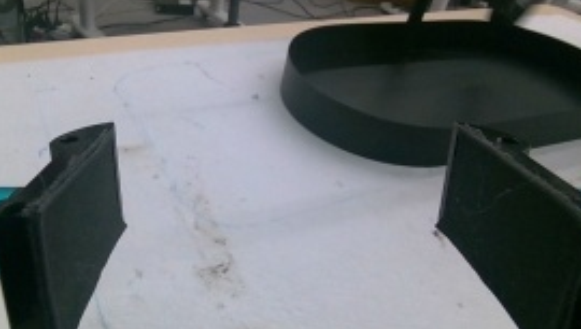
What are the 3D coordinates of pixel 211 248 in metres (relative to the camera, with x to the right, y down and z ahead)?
(-0.038, 0.040, 0.221)

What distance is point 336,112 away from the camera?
295 millimetres

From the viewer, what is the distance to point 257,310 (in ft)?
0.652

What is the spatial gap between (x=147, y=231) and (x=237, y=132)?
4.01 inches

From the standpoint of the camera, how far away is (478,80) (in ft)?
1.404

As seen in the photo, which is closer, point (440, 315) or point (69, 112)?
point (440, 315)

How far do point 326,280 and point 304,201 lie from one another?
0.174ft

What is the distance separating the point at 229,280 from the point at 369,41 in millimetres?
277

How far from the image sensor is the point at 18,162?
0.242m

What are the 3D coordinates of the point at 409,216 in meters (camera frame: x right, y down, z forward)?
(0.065, 0.028, 0.266)

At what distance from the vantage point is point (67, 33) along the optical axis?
171.6cm

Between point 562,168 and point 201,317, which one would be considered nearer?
point 201,317

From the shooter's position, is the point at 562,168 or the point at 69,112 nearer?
the point at 69,112

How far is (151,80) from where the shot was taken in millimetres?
335

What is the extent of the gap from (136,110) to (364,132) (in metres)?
0.148

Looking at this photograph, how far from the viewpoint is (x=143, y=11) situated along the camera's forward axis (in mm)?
2052

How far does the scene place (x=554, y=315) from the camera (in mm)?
79
